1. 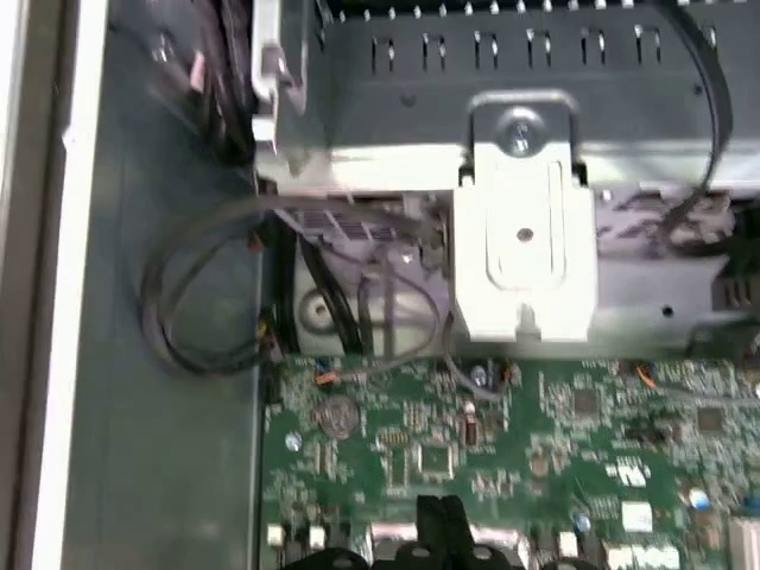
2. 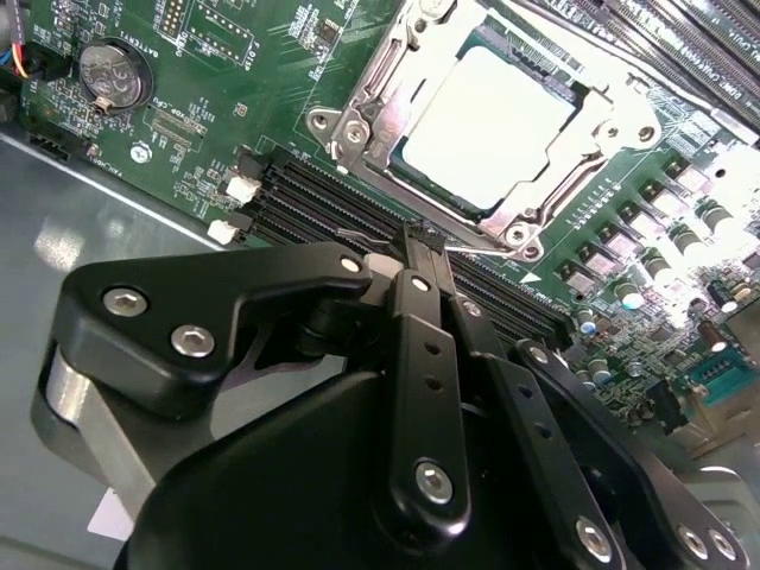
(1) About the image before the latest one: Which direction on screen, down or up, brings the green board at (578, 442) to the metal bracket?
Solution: up
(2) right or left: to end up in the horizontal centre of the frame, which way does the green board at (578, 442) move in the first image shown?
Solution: left
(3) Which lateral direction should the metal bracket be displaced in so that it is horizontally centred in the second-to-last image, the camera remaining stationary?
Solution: left
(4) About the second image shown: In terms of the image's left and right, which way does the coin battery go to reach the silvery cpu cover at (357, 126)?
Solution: right
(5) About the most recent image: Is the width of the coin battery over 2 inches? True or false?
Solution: false
